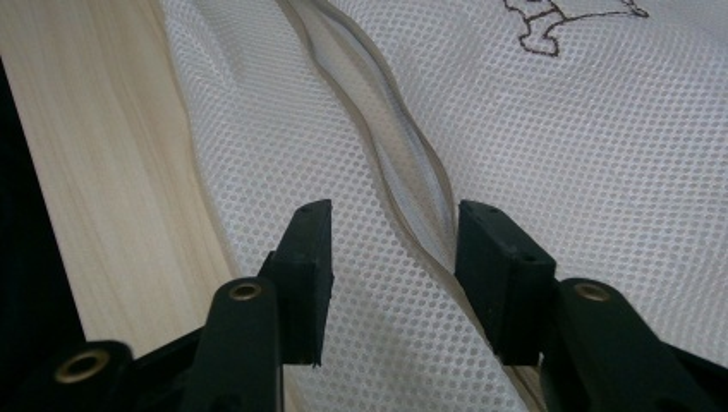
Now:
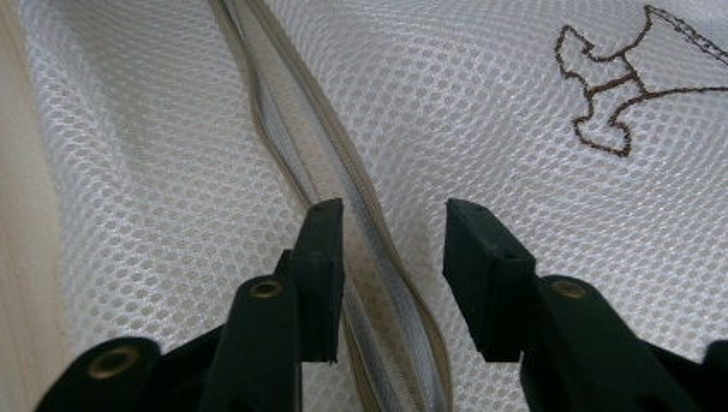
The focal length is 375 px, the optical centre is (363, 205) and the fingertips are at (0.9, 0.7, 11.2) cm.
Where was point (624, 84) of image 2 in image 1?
[550, 14]
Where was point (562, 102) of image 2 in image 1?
[508, 24]
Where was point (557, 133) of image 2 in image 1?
[508, 44]
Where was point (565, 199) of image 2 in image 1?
[520, 88]
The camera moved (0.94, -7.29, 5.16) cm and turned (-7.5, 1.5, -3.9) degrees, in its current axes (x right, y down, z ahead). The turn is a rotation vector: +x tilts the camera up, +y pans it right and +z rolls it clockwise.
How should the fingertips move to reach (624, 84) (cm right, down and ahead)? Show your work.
Same point in image 1: (550, 14)
Lens distortion: small
With the camera's turn undone = (550, 14) rotated by (7.5, -1.5, 3.9) degrees = (567, -35)
Shift in y = -35 - 84 = -119 px
Pixels from centre = -35 - 205 = -240 px
Depth = (focal length · move down - pixels from centre · move ahead) / shift = (375 · (-7.29) - (-240) · 5.16) / (-119) = (-2733.75 - (-1238.4)) / (-119) = -1495.35 / (-119) = 12.6 cm
Right of the camera = (x - centre x) · depth / focal length = (624 - 363) · 12.6 / 375 = 8.8 cm
Down from the camera = (y - centre y) · depth / focal length = (84 - 205) · 12.6 / 375 = -4.1 cm
From the fingertips = (right, down, depth) - fingertips = (8.8, -4.1, 12.6) - (0.9, 0.7, 11.2) = (7.9, -4.8, 1.4) cm
Between the fingers? no
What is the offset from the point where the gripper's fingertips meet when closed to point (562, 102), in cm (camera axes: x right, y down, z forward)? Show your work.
Same point in image 1: (508, 24)
Lens distortion: small
With the camera's turn undone = (508, 24) rotated by (7.5, -1.5, 3.9) degrees = (522, -28)
Shift in y = -28 - 102 = -130 px
Pixels from centre = -28 - 205 = -233 px
Depth = (focal length · move down - pixels from centre · move ahead) / shift = (375 · (-7.29) - (-233) · 5.16) / (-130) = (-2733.75 - (-1202.28)) / (-130) = -1531.47 / (-130) = 11.8 cm
Right of the camera = (x - centre x) · depth / focal length = (562 - 363) · 11.8 / 375 = 6.3 cm
Down from the camera = (y - centre y) · depth / focal length = (102 - 205) · 11.8 / 375 = -3.2 cm
From the fingertips = (right, down, depth) - fingertips = (6.3, -3.2, 11.8) - (0.9, 0.7, 11.2) = (5.4, -3.9, 0.6) cm
Between the fingers? no
